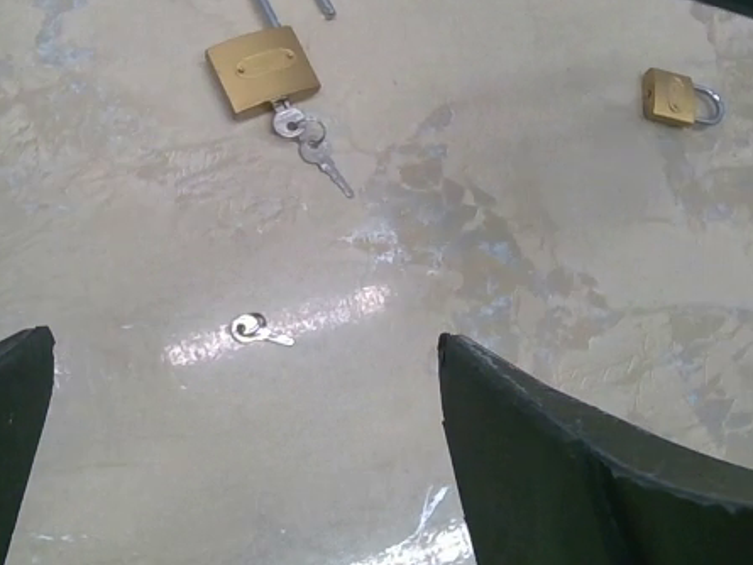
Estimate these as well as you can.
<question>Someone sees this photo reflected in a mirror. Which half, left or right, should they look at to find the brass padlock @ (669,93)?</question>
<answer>left</answer>
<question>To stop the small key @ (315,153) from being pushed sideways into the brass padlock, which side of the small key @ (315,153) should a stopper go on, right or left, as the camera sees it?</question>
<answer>right</answer>
